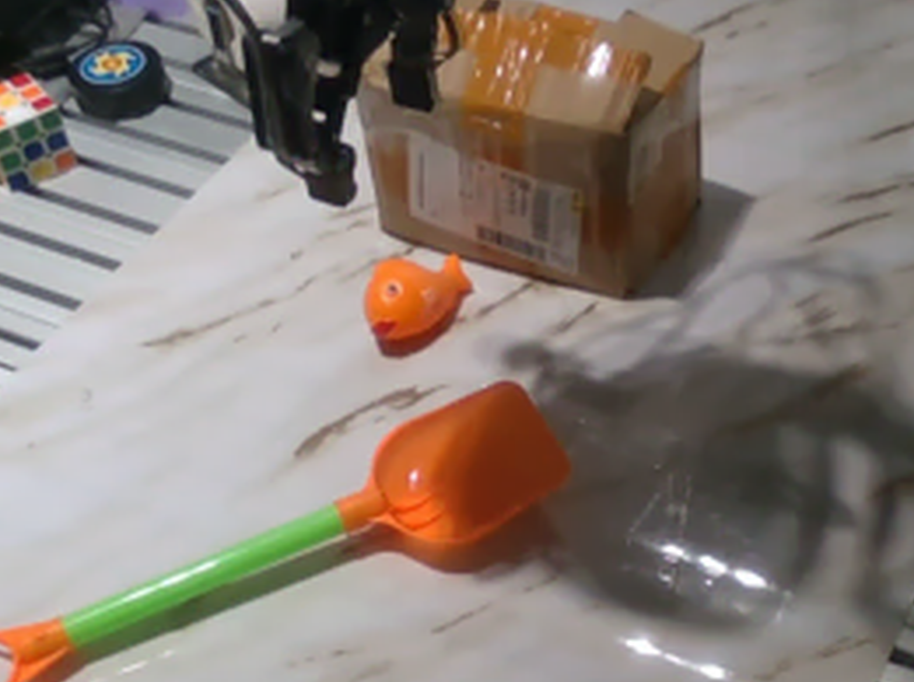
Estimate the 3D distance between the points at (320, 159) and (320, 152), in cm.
0.4
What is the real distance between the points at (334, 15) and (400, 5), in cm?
4.6
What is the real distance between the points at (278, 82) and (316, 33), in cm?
3.1
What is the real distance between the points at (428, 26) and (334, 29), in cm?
8.6
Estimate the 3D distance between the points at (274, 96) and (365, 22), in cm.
5.8
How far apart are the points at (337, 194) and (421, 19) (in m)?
0.098
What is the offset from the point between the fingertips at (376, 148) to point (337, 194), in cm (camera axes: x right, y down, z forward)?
-1.5, 3.0, -3.6
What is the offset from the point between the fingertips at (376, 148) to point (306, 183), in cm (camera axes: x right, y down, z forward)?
-2.9, 2.6, -4.1
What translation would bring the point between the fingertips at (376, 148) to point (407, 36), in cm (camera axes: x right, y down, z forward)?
1.7, -5.7, -0.5
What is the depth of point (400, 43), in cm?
84.2
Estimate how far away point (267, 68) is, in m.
0.734
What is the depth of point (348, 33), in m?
0.760
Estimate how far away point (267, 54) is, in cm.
72.9
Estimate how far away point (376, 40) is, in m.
0.789
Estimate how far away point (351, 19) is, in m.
0.759
